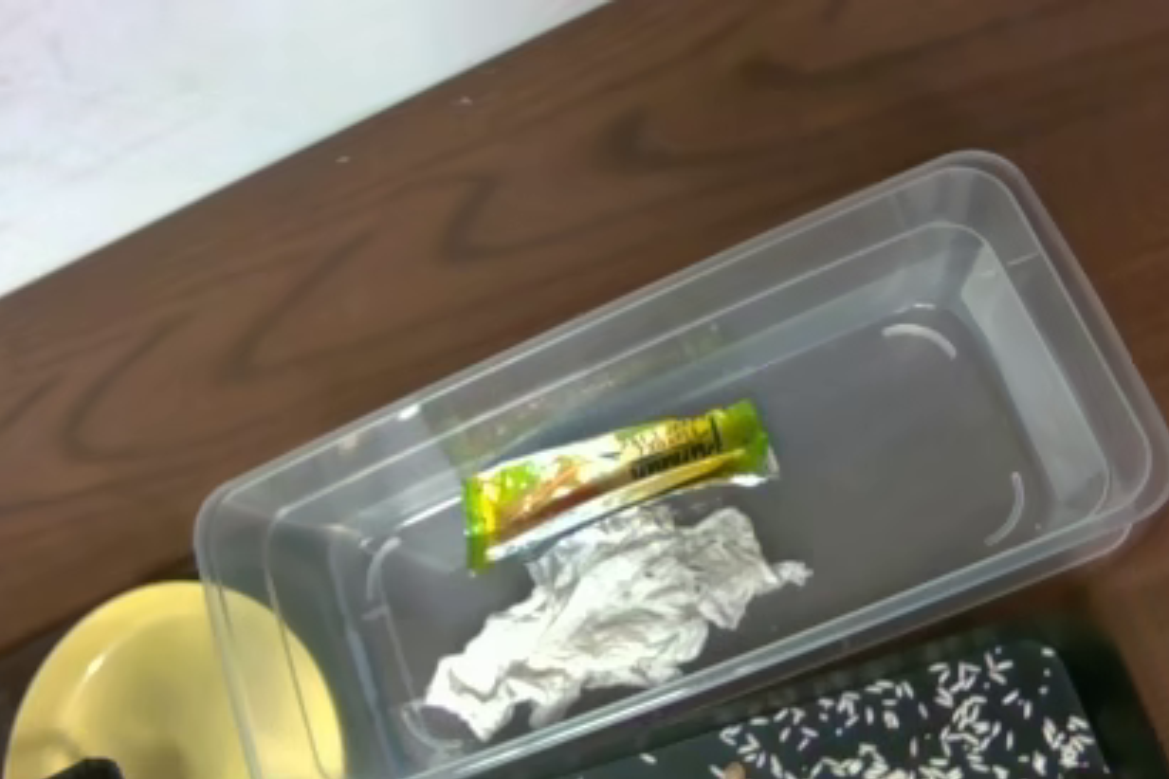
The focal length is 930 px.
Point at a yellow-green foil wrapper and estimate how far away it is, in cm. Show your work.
Pixel: (558, 487)
Edges: (467, 523), (763, 431)
Size in the image = √((763 - 467)² + (523 - 431)²) = 310 px
Physical size ≈ 13.3 cm
Distance = focal length · physical size / size in the image = 930 · 13.3 / 310 = 39.9 cm
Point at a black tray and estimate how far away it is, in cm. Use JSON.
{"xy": [601, 763], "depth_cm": 39.5}
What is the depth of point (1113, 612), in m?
0.354
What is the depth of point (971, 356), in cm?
37.8
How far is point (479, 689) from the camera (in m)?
0.392
